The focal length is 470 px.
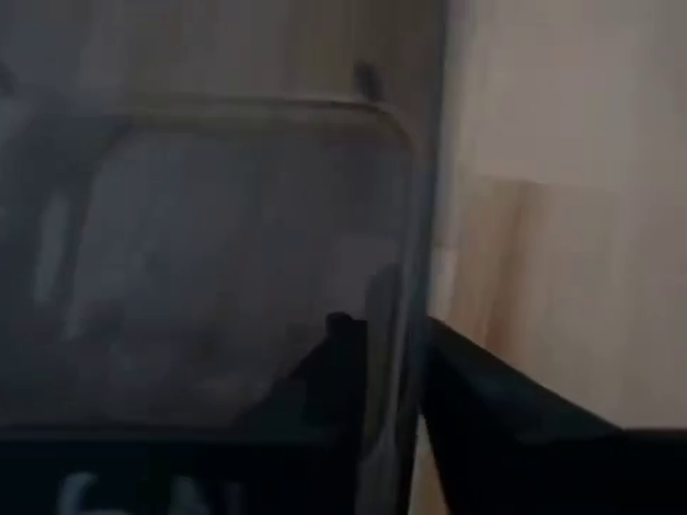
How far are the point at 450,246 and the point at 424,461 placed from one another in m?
0.066

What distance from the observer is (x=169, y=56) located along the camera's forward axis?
0.172 m

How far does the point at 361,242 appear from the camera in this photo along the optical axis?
154mm

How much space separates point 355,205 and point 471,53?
0.064m

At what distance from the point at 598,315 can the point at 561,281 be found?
0.047 feet

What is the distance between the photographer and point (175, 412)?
0.500 ft

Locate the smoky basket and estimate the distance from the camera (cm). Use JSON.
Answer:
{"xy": [182, 258], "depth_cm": 16.1}

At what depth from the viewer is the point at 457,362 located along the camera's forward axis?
7.9 cm

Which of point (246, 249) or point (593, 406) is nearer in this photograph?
point (593, 406)

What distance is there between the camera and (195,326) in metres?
0.157

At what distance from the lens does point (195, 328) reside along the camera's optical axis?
157 millimetres

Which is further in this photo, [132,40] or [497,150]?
[132,40]

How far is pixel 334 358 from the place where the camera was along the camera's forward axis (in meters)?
0.080

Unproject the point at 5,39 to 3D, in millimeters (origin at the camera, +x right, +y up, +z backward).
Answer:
(-130, 84, -182)

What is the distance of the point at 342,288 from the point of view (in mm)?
152

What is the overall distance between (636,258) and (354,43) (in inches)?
4.60

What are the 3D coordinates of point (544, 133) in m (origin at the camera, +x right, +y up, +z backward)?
(0.064, 0.039, -0.145)
